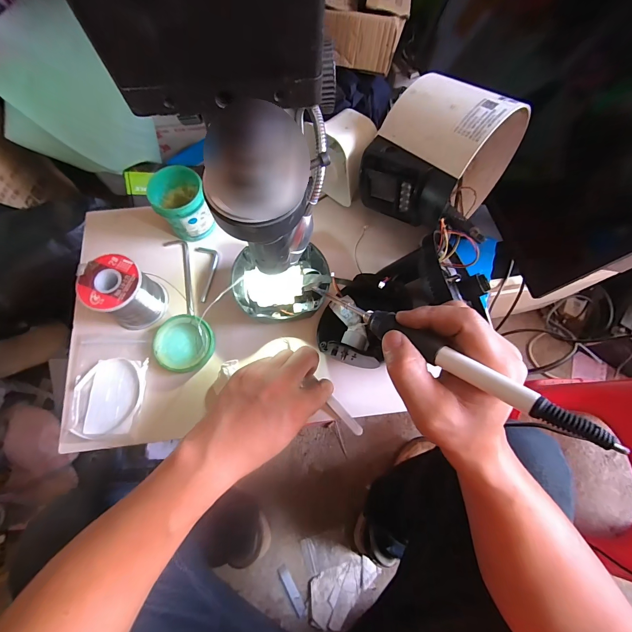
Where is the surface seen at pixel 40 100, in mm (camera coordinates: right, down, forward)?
(-484, -378, 554)

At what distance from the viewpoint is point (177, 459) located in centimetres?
25.7

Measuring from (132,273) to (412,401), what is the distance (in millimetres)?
295

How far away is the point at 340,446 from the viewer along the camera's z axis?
0.76m

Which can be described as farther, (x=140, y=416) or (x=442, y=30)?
(x=442, y=30)

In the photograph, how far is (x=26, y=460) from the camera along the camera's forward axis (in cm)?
54.1

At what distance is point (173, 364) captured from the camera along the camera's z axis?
35.1cm

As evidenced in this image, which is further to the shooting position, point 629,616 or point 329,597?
point 329,597

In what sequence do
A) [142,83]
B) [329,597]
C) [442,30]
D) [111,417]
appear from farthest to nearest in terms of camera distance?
[442,30]
[329,597]
[111,417]
[142,83]

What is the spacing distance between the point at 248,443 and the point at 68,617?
164 millimetres

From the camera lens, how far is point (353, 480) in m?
0.73

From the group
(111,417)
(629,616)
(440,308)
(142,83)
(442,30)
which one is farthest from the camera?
(442,30)

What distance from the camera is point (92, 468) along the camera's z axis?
22.36 inches

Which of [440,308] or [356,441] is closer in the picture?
[440,308]

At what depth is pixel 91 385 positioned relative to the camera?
1.156 feet

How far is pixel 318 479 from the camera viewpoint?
2.396ft

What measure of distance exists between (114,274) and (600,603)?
50.7cm

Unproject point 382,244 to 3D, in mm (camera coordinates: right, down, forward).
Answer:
(85, -92, 406)

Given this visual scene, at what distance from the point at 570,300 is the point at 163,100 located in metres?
1.06

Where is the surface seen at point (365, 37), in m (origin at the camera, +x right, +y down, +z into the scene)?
(0.106, -0.588, 0.668)

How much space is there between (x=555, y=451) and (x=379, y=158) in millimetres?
352

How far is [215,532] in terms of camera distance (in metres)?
0.51

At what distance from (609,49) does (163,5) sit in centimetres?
160.7
